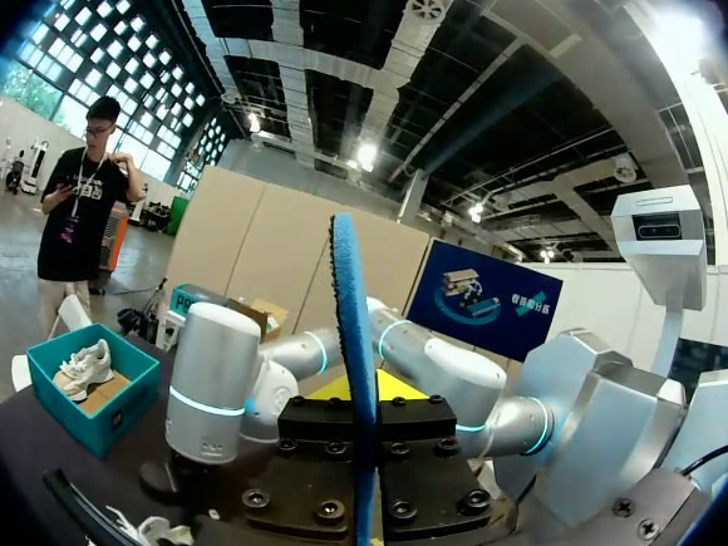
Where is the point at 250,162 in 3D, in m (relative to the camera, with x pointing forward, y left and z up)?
(8.241, 4.054, 3.906)

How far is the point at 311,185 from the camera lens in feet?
27.690

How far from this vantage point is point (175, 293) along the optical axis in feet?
4.538

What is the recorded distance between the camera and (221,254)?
2197 millimetres

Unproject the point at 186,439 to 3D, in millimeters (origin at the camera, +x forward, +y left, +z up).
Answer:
(202, 200, -187)

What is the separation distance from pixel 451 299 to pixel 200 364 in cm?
180.5

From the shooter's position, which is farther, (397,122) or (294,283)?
(397,122)

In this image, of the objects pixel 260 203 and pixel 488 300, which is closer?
pixel 488 300

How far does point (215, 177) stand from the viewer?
221.8cm

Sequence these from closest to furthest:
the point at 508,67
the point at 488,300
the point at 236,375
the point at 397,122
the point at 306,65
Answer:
the point at 236,375 → the point at 488,300 → the point at 508,67 → the point at 306,65 → the point at 397,122

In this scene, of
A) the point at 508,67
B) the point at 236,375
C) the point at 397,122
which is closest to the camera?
the point at 236,375

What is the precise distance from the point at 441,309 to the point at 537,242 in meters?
8.379

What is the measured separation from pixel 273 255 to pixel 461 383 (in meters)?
2.140

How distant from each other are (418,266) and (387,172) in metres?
6.857

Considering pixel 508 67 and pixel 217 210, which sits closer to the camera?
pixel 217 210

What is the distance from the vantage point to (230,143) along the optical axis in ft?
26.654

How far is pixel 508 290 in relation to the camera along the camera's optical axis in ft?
5.472

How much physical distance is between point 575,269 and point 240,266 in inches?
135.90

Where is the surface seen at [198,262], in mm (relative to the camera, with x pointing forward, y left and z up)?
(2176, 1571, 91)

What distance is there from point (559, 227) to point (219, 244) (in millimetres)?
8772

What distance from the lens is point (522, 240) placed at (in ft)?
27.366

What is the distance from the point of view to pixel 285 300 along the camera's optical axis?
7.262 ft

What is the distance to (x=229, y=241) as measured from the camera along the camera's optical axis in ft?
7.236
